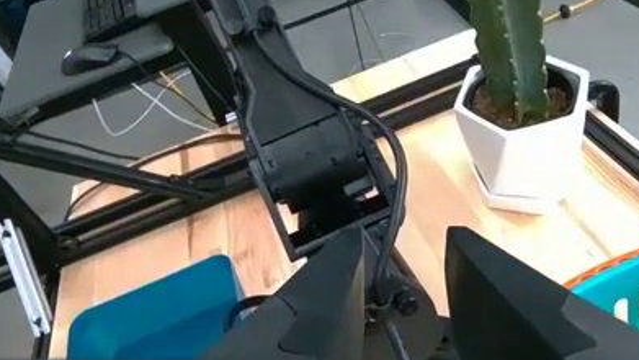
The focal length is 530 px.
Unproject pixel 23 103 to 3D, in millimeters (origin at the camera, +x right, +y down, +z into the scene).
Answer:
(-570, -148, 1058)

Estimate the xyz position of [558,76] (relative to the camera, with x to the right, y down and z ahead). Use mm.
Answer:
(264, -115, 562)

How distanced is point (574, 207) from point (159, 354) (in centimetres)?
50.5

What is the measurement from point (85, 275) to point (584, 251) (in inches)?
25.03

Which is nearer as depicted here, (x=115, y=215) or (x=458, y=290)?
(x=458, y=290)

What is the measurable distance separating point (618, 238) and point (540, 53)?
222 millimetres

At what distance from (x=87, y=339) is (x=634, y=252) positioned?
1.840ft

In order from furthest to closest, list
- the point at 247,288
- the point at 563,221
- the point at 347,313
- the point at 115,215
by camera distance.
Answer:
the point at 115,215
the point at 247,288
the point at 563,221
the point at 347,313

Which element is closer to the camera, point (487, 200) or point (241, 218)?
point (487, 200)

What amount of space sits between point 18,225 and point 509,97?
0.632m

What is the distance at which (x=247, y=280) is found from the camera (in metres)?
0.661

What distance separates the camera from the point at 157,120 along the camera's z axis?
2.685m

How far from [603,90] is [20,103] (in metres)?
1.035

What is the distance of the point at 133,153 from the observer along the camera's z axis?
99.59 inches

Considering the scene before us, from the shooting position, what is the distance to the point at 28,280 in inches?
27.59

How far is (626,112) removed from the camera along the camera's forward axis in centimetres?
192.9

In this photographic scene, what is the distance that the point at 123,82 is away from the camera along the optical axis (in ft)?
3.621

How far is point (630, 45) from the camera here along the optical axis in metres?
2.211

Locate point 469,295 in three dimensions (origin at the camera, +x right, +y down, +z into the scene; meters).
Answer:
(0.025, 0.019, 0.088)

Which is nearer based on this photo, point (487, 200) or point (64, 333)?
point (487, 200)

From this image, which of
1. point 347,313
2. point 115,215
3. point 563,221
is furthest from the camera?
point 115,215

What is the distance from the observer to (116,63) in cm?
108.4

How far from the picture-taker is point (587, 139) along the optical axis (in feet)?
2.162
